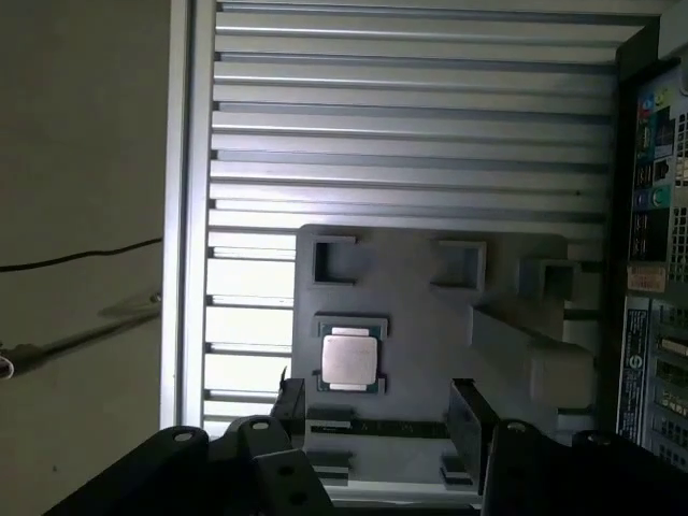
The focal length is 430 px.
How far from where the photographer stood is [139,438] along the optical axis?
3.936ft

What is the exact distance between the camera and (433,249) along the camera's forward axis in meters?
0.34

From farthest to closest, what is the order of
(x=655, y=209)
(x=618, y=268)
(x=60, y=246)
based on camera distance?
(x=60, y=246) → (x=618, y=268) → (x=655, y=209)

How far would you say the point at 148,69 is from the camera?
45.46 inches

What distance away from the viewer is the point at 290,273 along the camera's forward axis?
13.72 inches

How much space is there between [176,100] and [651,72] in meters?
0.35

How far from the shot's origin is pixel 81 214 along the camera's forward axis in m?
1.18

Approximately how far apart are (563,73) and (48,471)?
1551 millimetres

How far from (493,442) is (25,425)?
152.3cm

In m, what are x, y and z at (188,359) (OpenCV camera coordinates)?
(-0.130, 0.080, 0.353)

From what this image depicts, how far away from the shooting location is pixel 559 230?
0.34m

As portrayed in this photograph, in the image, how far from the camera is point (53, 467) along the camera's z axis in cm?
121.5

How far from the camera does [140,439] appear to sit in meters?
1.20

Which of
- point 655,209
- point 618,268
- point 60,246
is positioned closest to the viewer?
point 655,209

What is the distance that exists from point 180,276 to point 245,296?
0.186ft

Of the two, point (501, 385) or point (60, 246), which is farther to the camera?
point (60, 246)

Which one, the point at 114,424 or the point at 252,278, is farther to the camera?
the point at 114,424

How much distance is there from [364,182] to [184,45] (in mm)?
184

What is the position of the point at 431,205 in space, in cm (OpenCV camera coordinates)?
(7.0, -4.6, 34.4)

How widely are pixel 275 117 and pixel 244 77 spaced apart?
41 mm

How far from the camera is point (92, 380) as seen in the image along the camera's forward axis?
1199 mm

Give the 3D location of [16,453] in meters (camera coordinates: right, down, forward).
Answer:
(-0.948, 0.549, 1.214)
